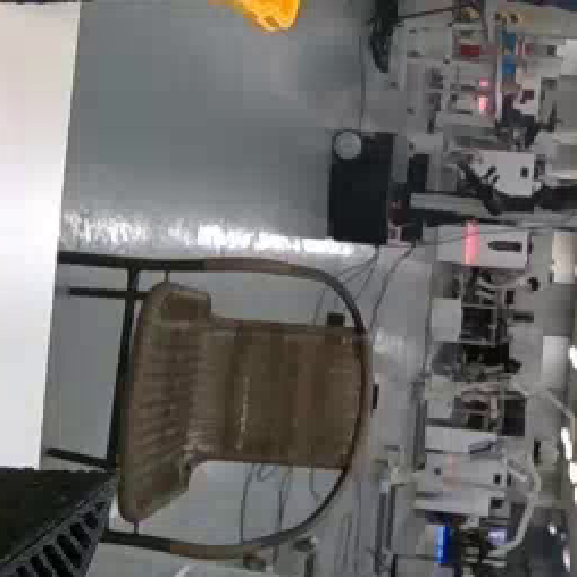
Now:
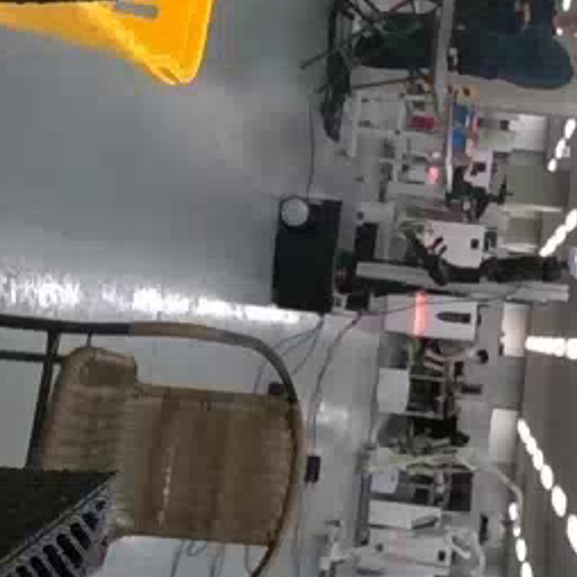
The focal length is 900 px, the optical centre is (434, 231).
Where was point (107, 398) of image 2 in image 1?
[186, 332]
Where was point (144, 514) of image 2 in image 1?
[224, 440]
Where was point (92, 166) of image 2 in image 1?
[154, 106]
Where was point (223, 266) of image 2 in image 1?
[279, 201]
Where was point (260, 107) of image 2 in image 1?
[310, 42]
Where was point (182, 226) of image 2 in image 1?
[241, 162]
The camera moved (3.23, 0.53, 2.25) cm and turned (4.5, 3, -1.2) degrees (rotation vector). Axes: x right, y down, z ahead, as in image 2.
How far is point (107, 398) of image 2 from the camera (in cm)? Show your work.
Same point in image 1: (186, 332)
Lens distortion: small
With the camera's turn undone = (186, 332) rotated by (-4.5, -3, 1.2) degrees = (128, 401)
Disparity in x = 128 - 107 = 21 px
Pixels from centre = 128 - 434 = -306 px
Depth = (focal length * move right - pixels from centre * move ahead) / disparity = (900 * 3.23 - (-306) * 2.25) / 21 = (2907 - (-688.5)) / 21 = 3595.5 / 21 = 171.2 cm
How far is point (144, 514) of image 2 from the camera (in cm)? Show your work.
Same point in image 1: (224, 440)
Lens distortion: small
With the camera's turn undone = (224, 440) rotated by (-4.5, -3, 1.2) degrees = (163, 514)
Disparity in x = 163 - 144 = 19 px
Pixels from centre = 163 - 434 = -271 px
Depth = (focal length * move right - pixels from centre * move ahead) / disparity = (900 * 3.23 - (-271) * 2.25) / 19 = (2907 - (-609.75)) / 19 = 3516.75 / 19 = 185.1 cm
